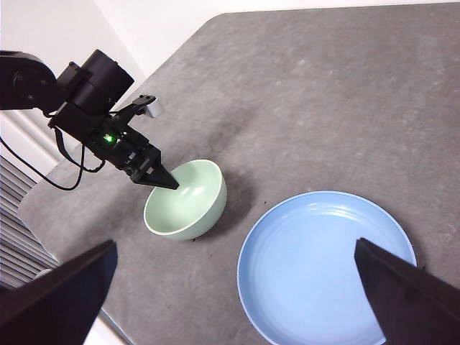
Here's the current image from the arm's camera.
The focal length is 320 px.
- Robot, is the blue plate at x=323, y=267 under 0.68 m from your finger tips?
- yep
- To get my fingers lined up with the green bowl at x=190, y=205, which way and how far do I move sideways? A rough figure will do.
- left: 7 cm
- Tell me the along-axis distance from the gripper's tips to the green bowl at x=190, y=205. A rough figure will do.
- about 37 cm
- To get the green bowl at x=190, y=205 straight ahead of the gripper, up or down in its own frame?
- down
